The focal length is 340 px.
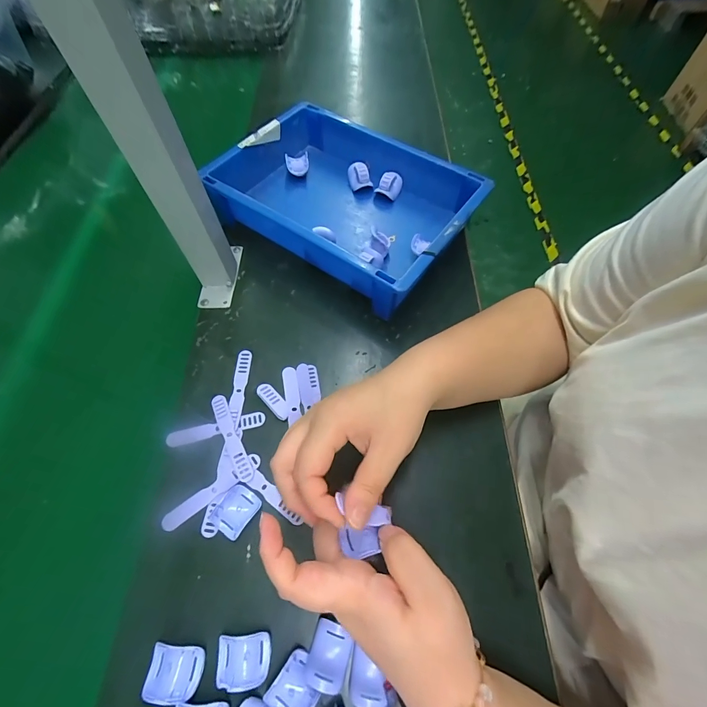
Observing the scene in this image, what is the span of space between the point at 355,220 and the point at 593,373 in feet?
1.092

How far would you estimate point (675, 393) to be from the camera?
0.190 meters

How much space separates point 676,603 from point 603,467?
0.225ft

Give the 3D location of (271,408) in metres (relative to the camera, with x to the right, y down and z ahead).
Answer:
(-0.082, 0.054, 0.344)

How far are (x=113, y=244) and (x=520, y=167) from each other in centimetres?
188.5

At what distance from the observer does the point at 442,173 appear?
17.30 inches

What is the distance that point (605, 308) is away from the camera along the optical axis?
27.8 centimetres

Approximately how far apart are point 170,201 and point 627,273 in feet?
1.264

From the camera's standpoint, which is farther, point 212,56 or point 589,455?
point 212,56

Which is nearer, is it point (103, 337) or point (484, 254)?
point (103, 337)

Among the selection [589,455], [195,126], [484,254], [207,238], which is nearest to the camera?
[589,455]

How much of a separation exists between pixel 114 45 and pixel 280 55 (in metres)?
0.720

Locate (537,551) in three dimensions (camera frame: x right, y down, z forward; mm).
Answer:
(173, 186, 323)

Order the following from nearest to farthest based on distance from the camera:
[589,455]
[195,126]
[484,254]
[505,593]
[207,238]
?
[589,455] < [505,593] < [207,238] < [195,126] < [484,254]

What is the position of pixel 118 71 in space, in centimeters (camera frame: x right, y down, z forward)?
(-15.7, -18.9, 23.0)

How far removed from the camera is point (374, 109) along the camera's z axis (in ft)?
2.327

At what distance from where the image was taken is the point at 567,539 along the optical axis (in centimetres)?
26.0

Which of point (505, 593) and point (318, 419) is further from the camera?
point (505, 593)

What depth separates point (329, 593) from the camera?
0.189m

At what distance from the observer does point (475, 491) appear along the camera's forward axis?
1.043 ft

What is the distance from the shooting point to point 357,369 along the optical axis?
0.374m

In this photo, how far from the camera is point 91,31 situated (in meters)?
0.213

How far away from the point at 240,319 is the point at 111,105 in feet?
0.703
